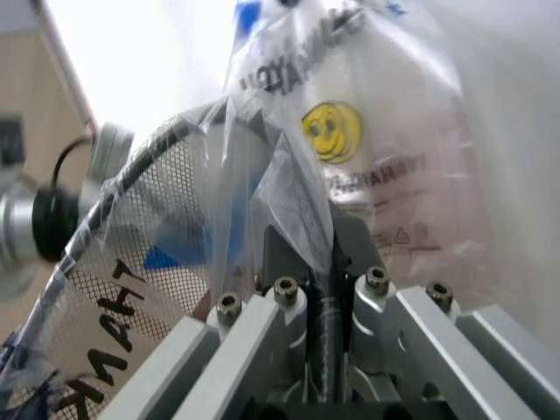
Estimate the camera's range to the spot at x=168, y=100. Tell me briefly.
In this image, the depth of the spot at x=168, y=100 is roughly 64.5 centimetres.

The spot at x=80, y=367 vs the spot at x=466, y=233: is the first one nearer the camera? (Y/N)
Y

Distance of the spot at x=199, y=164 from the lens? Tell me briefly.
Seen from the camera, the spot at x=199, y=164 lies at a depth of 17.4 centimetres.

